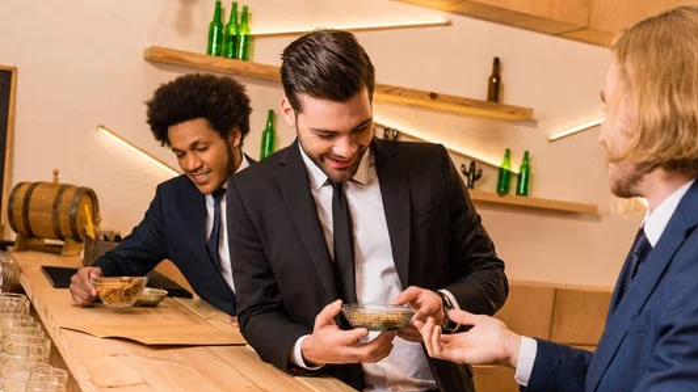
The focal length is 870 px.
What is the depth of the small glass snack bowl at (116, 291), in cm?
281.4
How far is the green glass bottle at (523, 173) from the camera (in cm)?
548.0
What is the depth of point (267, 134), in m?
4.75
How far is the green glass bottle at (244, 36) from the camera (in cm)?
462.1
